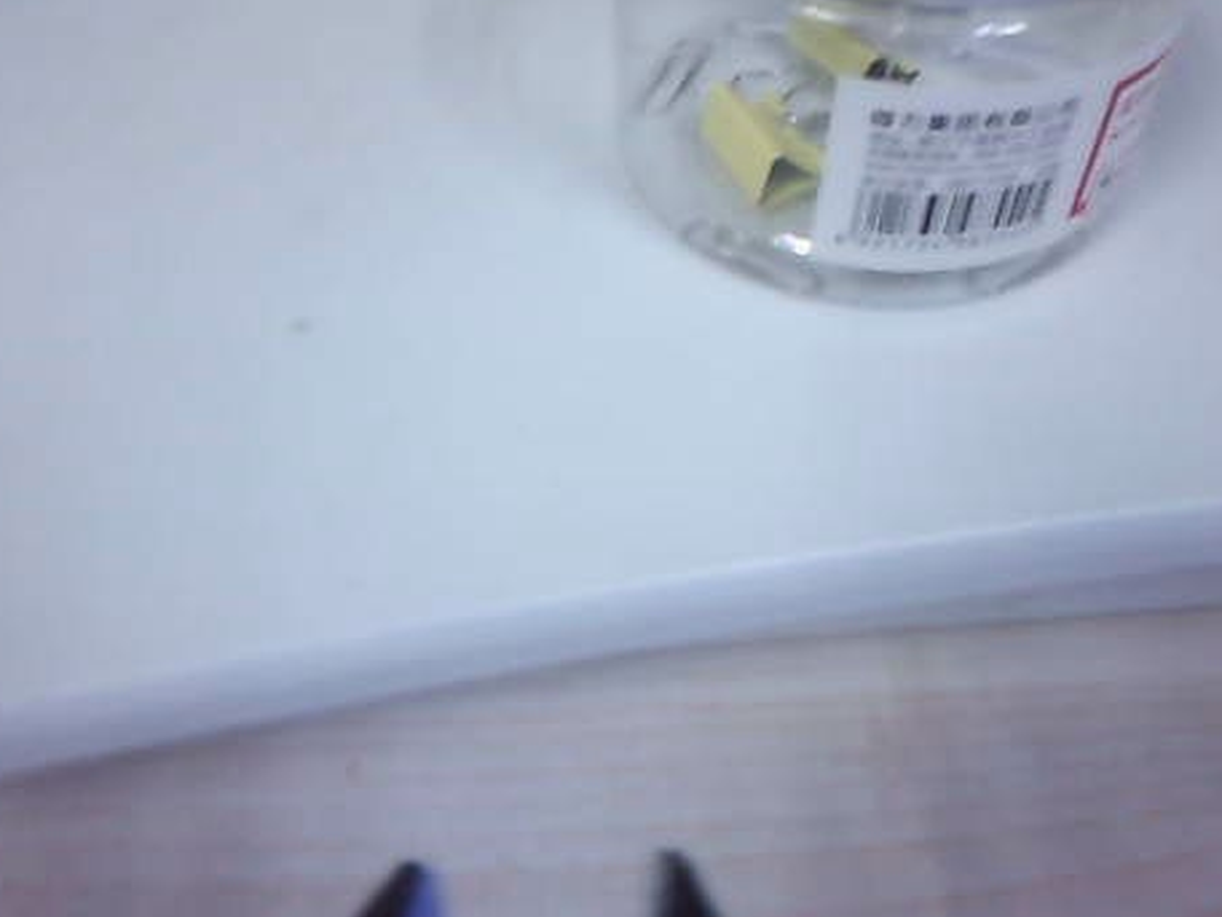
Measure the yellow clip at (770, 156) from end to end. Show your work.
True size ≈ 2.3 cm
Edge pixels: (713, 87), (802, 195)
Size in the image = √((802 − 713)² + (195 − 87)²) = 140 px
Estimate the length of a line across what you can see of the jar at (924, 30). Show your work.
True size ≈ 9.1 cm
Edge pixels: (620, 30), (1175, 30)
Size in the image = 1175 − 620 = 555 px
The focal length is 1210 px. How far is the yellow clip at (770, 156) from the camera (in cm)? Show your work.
Depth = focal length × true size / size in the image = 1210 × 2.3 / 140 = 19.9 cm
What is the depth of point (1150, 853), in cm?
21.3
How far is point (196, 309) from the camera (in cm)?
21.3
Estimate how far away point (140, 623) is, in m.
0.172
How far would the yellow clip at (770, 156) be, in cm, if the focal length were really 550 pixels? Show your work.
Depth = focal length × true size / size in the image = 550 × 2.3 / 140 = 9.0 cm
